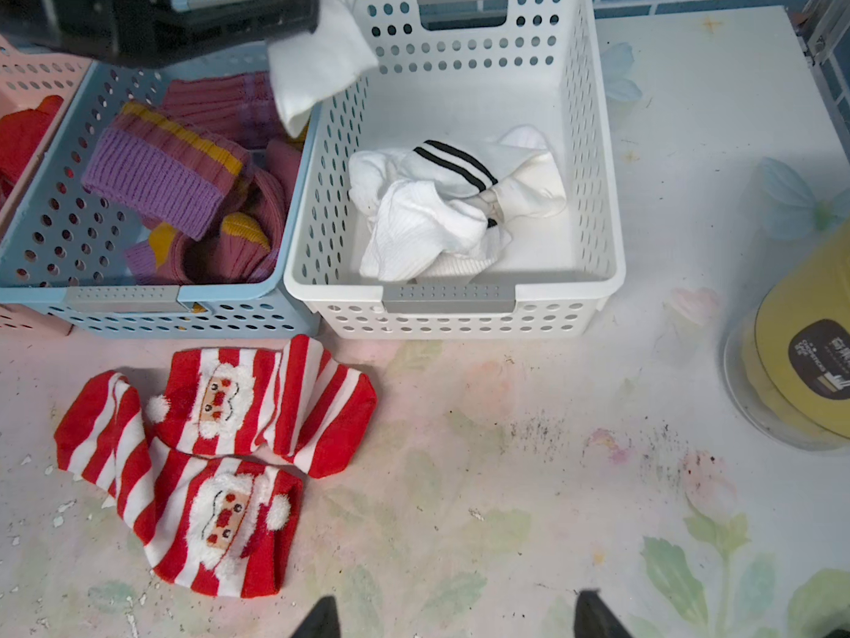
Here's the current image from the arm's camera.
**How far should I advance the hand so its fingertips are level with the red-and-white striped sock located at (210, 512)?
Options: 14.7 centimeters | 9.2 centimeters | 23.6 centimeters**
14.7 centimeters

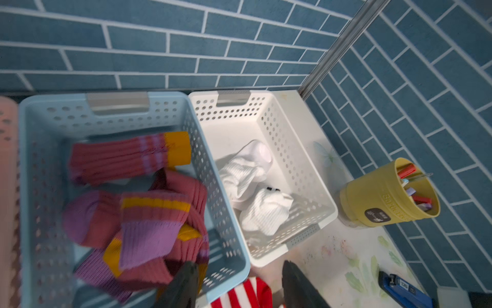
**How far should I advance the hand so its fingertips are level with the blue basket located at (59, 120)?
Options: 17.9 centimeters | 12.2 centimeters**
17.9 centimeters

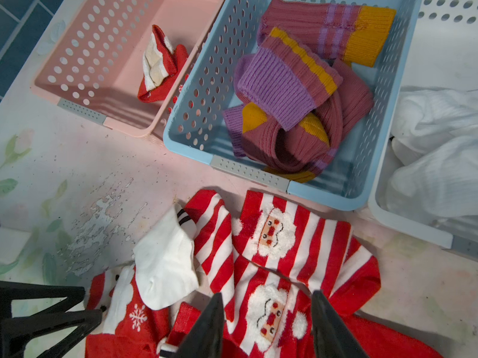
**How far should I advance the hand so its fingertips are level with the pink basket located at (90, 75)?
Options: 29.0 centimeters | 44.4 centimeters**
29.0 centimeters

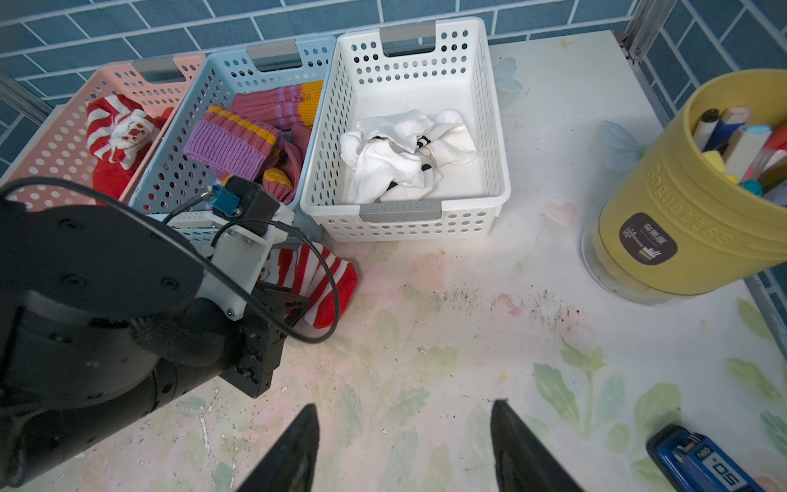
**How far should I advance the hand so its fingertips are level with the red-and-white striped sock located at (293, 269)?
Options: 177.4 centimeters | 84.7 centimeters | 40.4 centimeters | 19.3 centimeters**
19.3 centimeters

